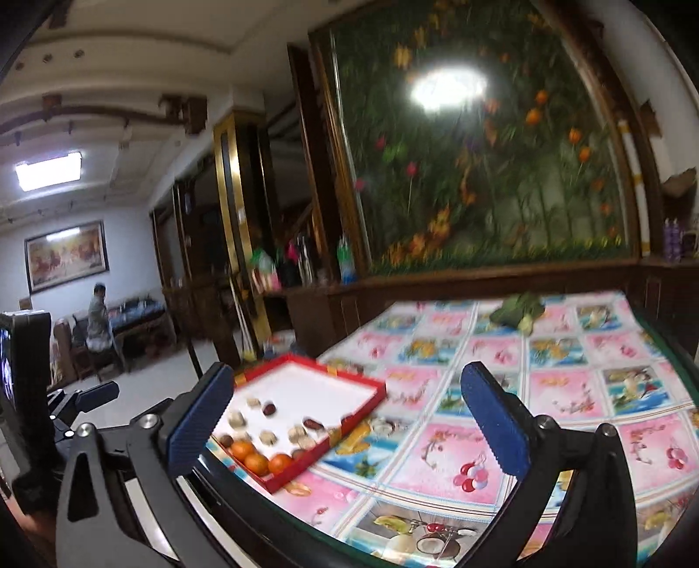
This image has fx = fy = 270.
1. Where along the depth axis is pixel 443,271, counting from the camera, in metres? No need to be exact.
It's about 1.48 metres away.
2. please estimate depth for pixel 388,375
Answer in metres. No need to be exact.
Around 0.50 metres.
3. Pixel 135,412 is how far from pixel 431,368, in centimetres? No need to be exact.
Around 254 centimetres, point to point.
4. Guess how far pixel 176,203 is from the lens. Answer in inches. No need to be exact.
128 inches, roughly.
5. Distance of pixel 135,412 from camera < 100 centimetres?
No.
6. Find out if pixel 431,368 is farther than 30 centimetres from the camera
Yes.
